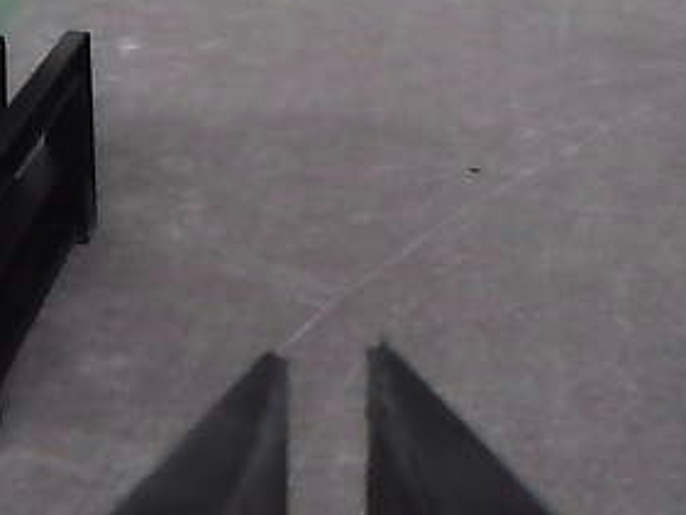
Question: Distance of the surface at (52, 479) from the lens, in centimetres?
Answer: 30.4 cm

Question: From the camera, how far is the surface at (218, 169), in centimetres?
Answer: 45.0 cm

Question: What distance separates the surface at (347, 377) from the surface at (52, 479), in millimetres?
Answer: 94 mm

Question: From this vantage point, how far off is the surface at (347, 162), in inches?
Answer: 18.2 in

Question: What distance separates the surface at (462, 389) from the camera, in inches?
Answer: 13.7 in

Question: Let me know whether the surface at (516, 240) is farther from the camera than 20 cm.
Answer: Yep

